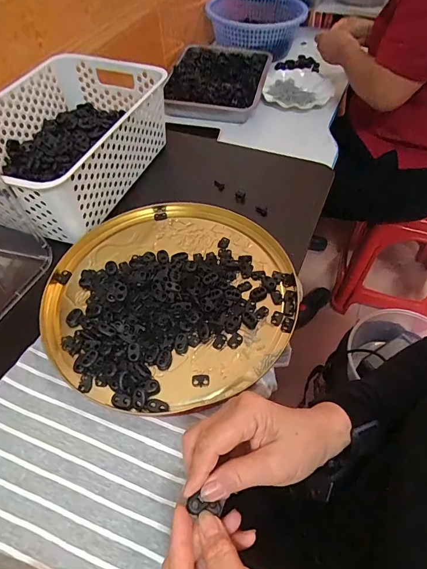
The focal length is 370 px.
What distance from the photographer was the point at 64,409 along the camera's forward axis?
0.38m

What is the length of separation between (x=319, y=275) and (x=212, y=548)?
134.0 centimetres

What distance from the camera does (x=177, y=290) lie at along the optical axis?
433 mm

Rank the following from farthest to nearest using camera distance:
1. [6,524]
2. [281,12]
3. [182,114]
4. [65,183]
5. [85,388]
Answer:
1. [281,12]
2. [182,114]
3. [65,183]
4. [85,388]
5. [6,524]

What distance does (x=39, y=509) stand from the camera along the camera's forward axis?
320mm

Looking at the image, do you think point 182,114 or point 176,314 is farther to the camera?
point 182,114

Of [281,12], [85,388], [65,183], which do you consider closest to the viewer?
[85,388]

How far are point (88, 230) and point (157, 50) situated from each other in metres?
0.72

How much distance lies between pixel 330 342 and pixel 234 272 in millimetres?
867

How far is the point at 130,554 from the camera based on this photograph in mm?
297

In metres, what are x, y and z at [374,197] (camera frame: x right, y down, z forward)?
(0.426, -0.228, 0.978)

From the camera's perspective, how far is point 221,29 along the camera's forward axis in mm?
1073

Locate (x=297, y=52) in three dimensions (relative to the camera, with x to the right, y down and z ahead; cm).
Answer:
(25.0, -68.2, 111.9)

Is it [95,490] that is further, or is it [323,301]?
[323,301]

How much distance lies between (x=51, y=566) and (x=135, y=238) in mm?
363

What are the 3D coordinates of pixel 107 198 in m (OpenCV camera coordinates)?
(-0.149, -0.120, 0.535)

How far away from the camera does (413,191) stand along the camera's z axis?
935 mm

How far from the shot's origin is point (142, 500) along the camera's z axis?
1.054 feet

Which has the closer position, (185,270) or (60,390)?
(60,390)

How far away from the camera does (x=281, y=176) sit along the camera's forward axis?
69.9 cm

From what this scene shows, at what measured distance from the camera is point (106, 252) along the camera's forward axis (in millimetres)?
499

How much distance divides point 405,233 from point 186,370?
2.892ft

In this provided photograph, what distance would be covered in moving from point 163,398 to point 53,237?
27.7 cm
